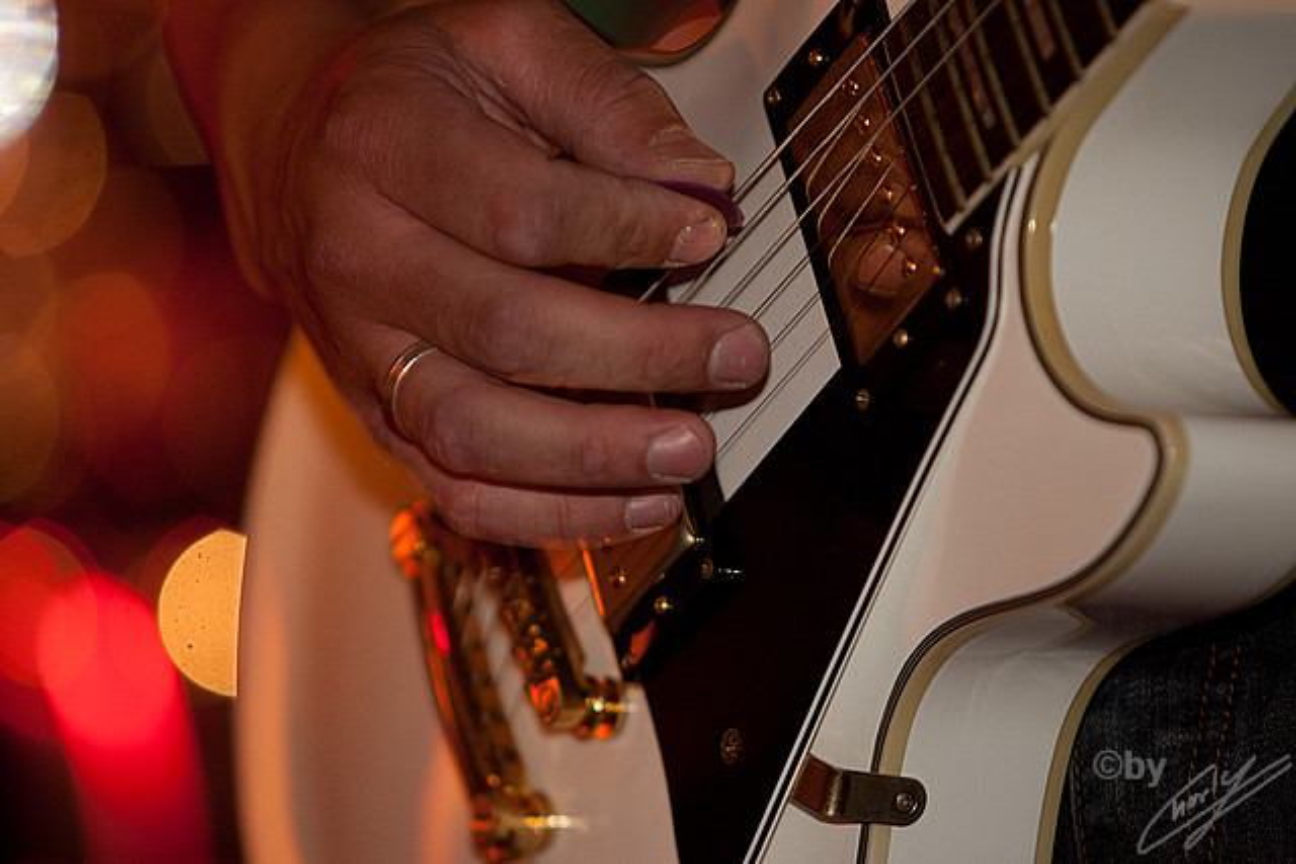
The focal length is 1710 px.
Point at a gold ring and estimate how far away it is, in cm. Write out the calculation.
Location: (395, 383)
Edges: (387, 425), (416, 342)
Span in the image = √((416 - 387)² + (425 - 342)²) = 88 px
True span ≈ 2.1 cm
Depth = focal length × true span / span in the image = 1710 × 2.1 / 88 = 40.8 cm
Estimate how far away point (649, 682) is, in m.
0.461
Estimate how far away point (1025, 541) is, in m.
0.383
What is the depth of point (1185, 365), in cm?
39.7
